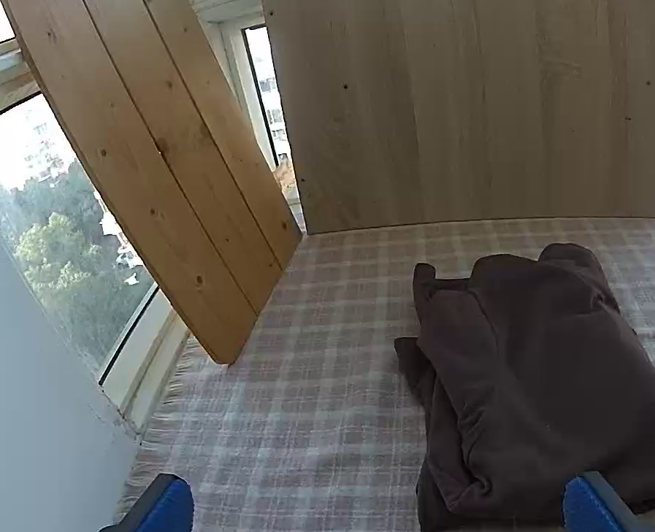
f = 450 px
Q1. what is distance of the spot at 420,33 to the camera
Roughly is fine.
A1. Approx. 52 cm.

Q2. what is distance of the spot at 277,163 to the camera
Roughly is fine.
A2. Approx. 73 cm.

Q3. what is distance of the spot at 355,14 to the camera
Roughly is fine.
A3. Approx. 52 cm.

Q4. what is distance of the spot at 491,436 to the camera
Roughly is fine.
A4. Approx. 27 cm.

